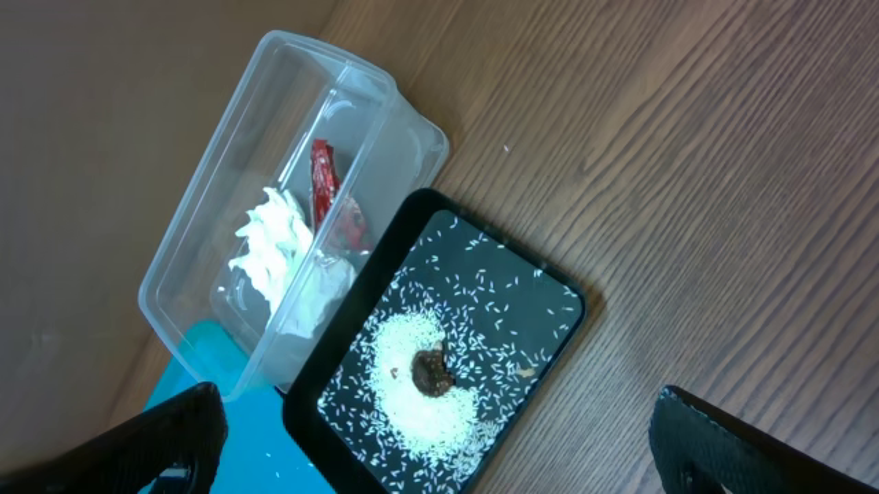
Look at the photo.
Lining my fingers up with the black tray near (x=551, y=297) takes a sideways move of 95 mm to the right.
Projected onto the approach axis, the distance from the fingertips to the black tray near (x=551, y=297) comes to 250 mm.
